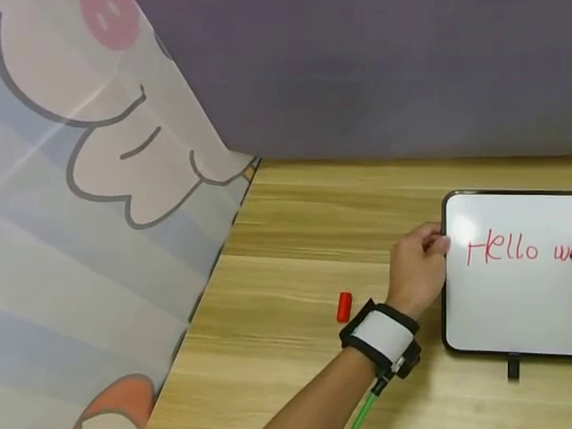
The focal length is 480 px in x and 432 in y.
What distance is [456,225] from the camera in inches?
21.16

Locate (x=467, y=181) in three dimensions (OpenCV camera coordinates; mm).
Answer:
(270, -51, 698)

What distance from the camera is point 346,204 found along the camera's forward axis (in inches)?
29.40

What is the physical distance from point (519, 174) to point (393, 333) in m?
0.369

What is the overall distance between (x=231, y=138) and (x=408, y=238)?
1.159ft

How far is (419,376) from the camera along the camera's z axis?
0.583 metres

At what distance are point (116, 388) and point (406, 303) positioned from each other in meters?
0.330

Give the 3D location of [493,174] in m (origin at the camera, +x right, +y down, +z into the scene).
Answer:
(0.307, -0.061, 0.681)

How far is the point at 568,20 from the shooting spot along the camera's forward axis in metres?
0.437

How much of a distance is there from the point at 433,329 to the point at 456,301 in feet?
0.194

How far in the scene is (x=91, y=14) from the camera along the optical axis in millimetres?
517

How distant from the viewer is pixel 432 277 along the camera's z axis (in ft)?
1.607

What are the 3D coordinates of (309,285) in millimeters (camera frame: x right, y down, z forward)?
(34, 104, 684)

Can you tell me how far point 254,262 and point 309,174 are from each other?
17.1 centimetres

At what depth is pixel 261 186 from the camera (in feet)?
2.665

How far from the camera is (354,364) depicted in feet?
1.486

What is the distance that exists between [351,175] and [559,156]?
1.098 feet

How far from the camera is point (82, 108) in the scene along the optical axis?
516mm

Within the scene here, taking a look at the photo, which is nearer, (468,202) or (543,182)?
(468,202)
